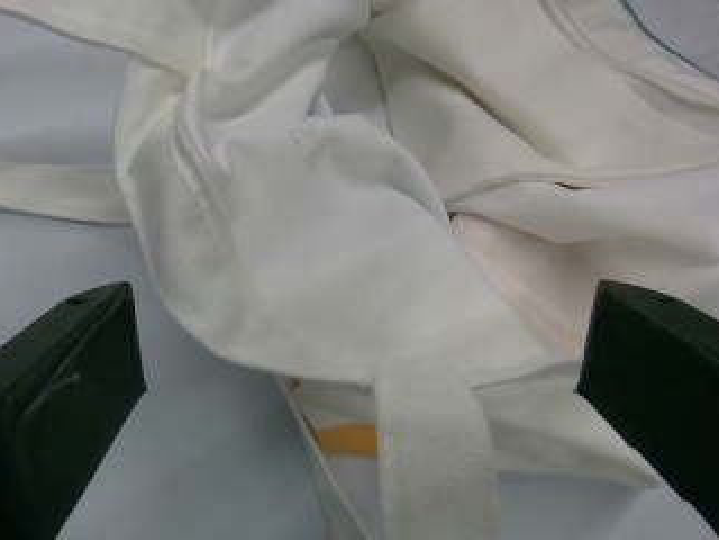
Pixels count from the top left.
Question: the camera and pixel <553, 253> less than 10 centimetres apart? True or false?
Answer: false

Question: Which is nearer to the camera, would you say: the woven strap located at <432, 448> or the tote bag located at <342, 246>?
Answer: woven strap

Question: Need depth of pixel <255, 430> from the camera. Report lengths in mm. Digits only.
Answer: 174

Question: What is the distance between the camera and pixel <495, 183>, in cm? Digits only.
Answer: 19.7

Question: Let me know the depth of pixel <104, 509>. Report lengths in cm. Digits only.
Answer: 14.9

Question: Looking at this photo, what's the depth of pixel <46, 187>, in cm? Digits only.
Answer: 18.4

